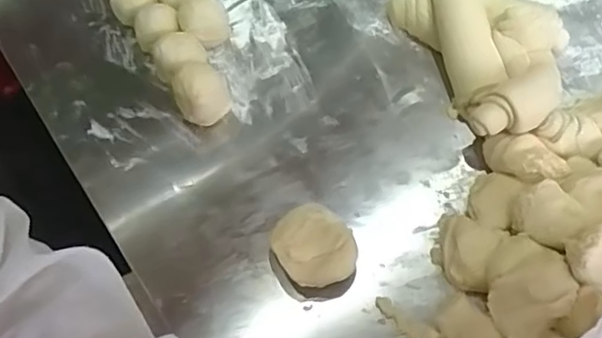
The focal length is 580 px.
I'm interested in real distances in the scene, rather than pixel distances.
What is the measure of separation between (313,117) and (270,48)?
111 mm

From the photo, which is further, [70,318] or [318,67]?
[318,67]

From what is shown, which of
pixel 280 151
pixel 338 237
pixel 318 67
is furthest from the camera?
pixel 318 67

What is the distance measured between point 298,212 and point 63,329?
248mm

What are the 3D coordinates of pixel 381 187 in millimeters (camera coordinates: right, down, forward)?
(76, 17, 547)

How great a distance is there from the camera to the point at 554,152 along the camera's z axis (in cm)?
50.7

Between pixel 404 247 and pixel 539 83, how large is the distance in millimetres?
196

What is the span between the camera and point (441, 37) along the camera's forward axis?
0.604 m

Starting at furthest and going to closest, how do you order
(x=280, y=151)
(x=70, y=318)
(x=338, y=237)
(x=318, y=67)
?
(x=318, y=67) > (x=280, y=151) > (x=338, y=237) > (x=70, y=318)

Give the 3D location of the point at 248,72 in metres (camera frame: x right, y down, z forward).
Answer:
(-0.057, -0.105, 0.629)

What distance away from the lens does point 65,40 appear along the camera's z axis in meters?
0.665

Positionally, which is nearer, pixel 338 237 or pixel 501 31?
pixel 338 237

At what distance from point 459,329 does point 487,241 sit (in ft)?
0.256

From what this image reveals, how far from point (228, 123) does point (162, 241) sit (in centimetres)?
13.6

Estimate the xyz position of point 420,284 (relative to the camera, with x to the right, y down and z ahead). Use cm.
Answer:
(10.2, 9.9, 49.8)

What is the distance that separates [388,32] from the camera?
2.111 feet

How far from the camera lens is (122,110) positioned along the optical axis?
1.998 feet

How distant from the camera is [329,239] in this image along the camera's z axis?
0.493 metres

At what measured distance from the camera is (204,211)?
0.548 metres

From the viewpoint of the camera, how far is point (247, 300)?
50.7 cm

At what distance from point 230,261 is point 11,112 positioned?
1.350 meters

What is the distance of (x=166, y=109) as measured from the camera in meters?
0.611

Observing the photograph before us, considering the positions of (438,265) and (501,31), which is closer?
(438,265)
